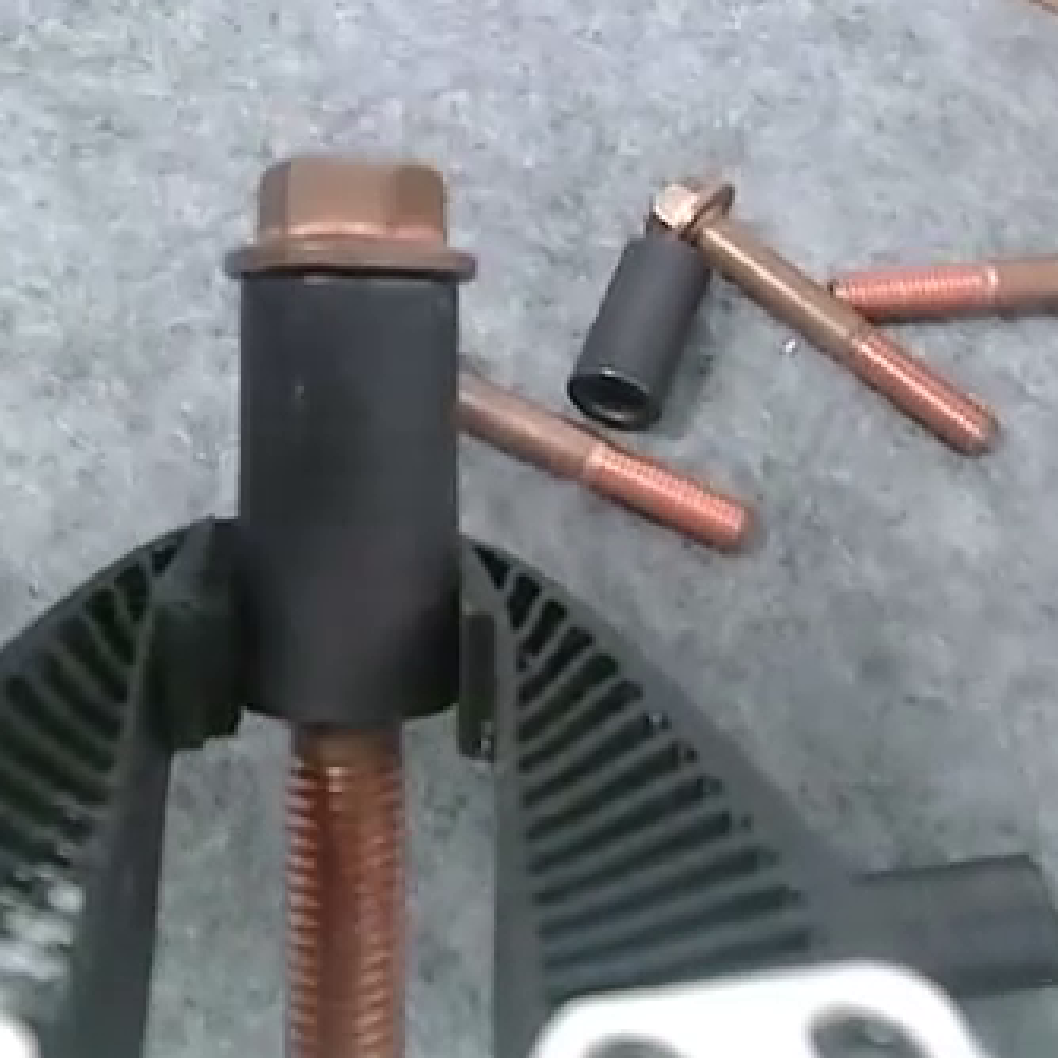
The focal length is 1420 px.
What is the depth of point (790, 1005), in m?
0.07
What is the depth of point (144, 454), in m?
0.27
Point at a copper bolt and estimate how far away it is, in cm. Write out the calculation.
Pixel: (692, 210)
Edges: (670, 186), (990, 445)
Span in pixels = √((990 − 670)² + (445 − 186)²) = 412 px
Actual span ≈ 7.5 cm
Distance from the camera = focal length × actual span ÷ span in pixels = 1420 × 7.5 ÷ 412 = 25.8 cm
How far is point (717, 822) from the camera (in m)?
0.09
